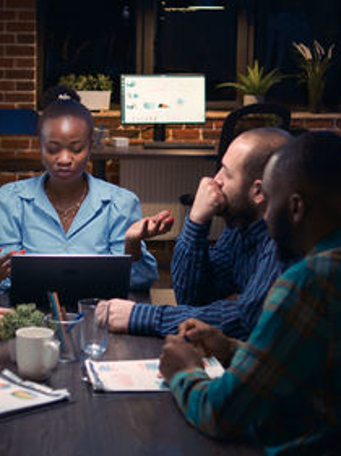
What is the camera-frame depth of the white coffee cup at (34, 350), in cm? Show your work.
Edges: (37, 326), (37, 380)
Physical size parallel to the image plane: about 11.0 cm
Size in pixels = 380 - 326 = 54 px
Focal length: about 970 px
Distance from the camera = focal length * physical size / size in pixels = 970 * 11.0 / 54 = 197.6 cm
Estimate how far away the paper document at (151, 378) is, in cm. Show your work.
Edges: (86, 376), (221, 374)
Physical size parallel to the image plane: about 28.3 cm
Size in pixels = sqrt((221 - 86)^2 + (376 - 374)^2) = 135 px
Distance from the camera = focal length * physical size / size in pixels = 970 * 28.3 / 135 = 203.3 cm
